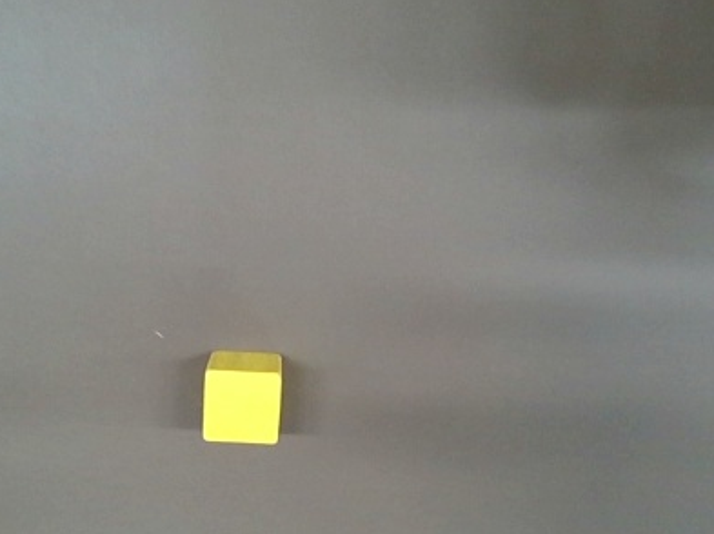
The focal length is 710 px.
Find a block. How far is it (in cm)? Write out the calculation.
Location: (244, 380)
Endpoints: (242, 353), (242, 442)
Apparent size = 442 - 353 = 89 px
Actual size: about 6.0 cm
Depth = focal length * actual size / apparent size = 710 * 6.0 / 89 = 47.9 cm
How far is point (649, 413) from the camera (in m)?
0.51
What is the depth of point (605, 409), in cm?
50.6
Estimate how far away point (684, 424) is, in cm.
50.8
